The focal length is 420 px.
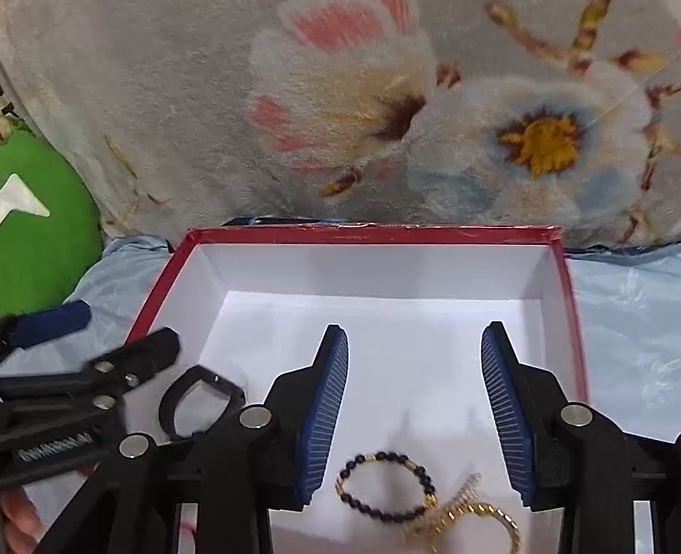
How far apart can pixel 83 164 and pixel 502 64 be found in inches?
22.18

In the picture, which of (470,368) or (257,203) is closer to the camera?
(470,368)

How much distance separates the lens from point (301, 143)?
0.370 m

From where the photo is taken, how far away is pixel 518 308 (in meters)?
0.342

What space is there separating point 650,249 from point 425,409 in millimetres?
270

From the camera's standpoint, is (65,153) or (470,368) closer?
(470,368)

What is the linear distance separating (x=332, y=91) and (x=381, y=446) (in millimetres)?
279

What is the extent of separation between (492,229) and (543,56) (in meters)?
0.134

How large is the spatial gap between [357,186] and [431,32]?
17.5 cm

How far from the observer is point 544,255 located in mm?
297

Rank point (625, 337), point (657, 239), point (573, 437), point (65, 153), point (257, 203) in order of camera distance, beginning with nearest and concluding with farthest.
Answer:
point (573, 437) < point (625, 337) < point (657, 239) < point (257, 203) < point (65, 153)

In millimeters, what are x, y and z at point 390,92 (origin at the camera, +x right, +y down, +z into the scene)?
(36, -143, 302)

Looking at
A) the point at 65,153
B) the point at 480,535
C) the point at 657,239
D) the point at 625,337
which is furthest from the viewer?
the point at 65,153

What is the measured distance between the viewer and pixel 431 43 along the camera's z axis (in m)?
0.260

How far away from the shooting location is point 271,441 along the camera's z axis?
8.1 centimetres

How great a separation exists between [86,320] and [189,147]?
25.4 cm

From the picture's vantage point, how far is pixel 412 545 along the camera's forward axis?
0.804 feet

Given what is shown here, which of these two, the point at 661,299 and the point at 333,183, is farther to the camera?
the point at 333,183

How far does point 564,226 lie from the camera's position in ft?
1.168

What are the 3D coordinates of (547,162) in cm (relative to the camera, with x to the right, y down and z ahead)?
(16.8, -9.3, 30.3)

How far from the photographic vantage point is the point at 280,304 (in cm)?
41.4

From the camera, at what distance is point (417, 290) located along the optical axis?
1.201 feet

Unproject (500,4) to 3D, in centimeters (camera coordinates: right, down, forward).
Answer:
(9.9, -17.9, 21.9)
